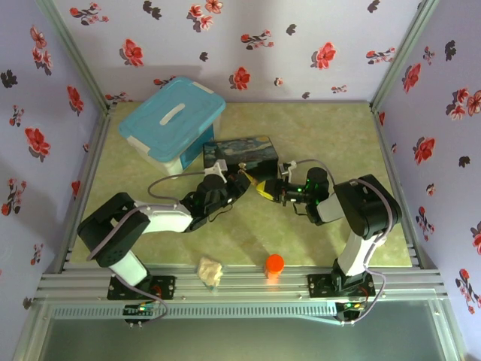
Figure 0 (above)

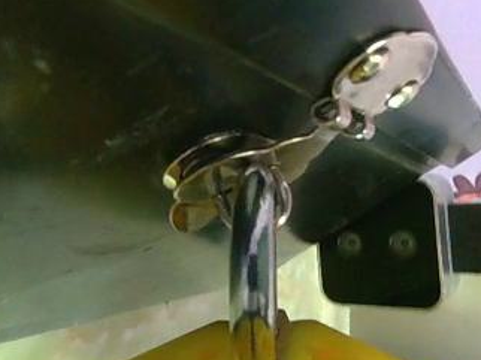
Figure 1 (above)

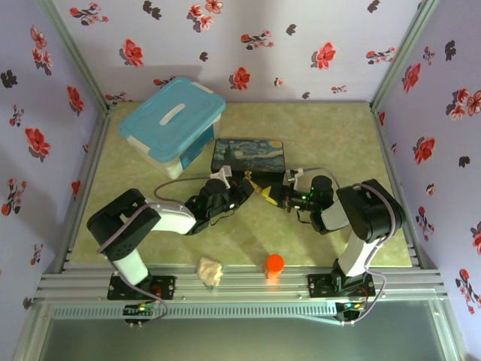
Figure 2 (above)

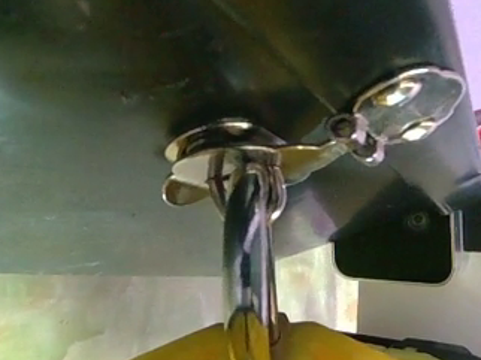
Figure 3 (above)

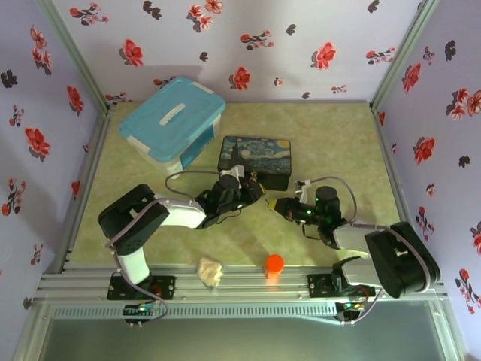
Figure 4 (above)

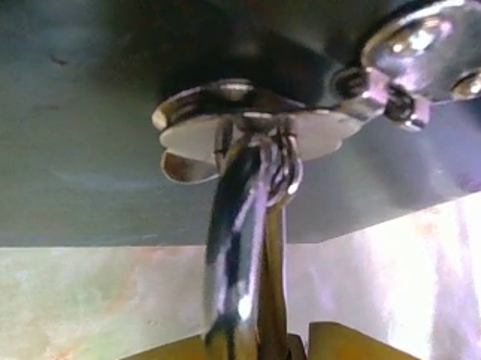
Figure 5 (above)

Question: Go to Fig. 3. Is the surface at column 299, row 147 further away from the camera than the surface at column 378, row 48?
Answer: yes

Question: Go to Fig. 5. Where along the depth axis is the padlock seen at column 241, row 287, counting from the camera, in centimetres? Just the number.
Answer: 6.3

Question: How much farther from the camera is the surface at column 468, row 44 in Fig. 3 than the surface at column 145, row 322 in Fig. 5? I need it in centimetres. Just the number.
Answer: 46.2

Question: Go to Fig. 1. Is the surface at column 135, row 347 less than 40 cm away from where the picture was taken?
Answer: yes

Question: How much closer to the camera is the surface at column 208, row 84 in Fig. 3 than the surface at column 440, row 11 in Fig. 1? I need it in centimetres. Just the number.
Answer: 62.1

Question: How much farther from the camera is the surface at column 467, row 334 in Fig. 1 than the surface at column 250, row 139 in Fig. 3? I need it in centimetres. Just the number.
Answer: 10.7

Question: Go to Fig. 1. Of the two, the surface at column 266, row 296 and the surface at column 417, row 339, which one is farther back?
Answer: surface at column 417, row 339

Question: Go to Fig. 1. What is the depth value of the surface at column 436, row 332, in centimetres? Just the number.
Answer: 19.9

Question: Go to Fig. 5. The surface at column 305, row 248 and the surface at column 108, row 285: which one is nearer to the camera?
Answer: surface at column 108, row 285

